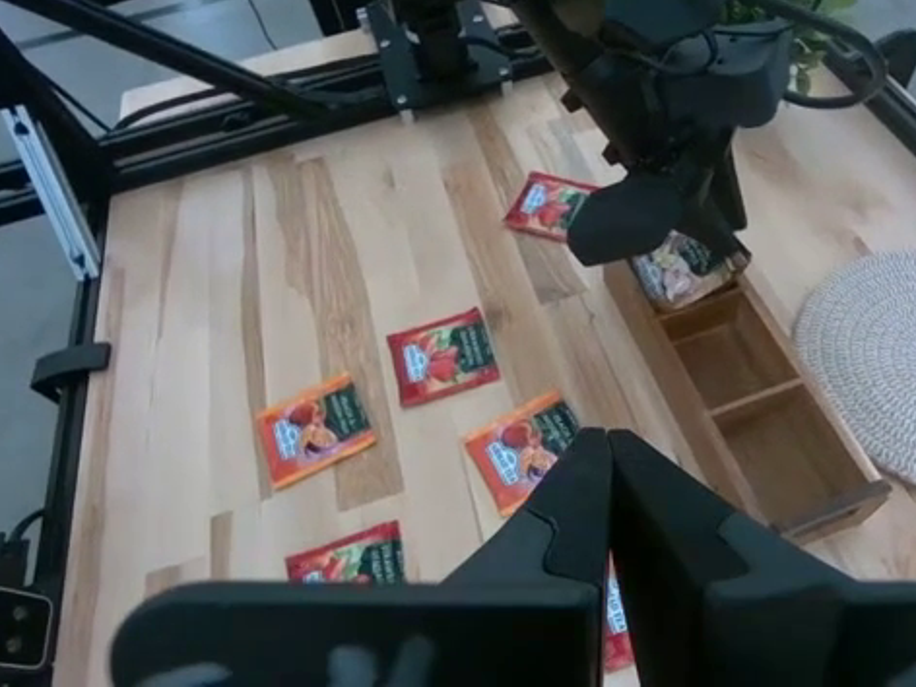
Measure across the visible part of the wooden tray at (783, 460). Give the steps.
Physical span ≈ 8.4 cm
Edge pixels: (682, 429), (792, 353)
Span in the image = sqrt((792 - 682)^2 + (429 - 353)^2) = 134 px
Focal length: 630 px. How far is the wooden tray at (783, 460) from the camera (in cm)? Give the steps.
Depth = focal length * physical span / span in the image = 630 * 8.4 / 134 = 39.5 cm
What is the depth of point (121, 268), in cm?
56.7
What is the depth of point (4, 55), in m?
0.507
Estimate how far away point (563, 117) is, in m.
0.622
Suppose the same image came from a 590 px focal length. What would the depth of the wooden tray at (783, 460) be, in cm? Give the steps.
Depth = focal length * physical span / span in the image = 590 * 8.4 / 134 = 37.0 cm
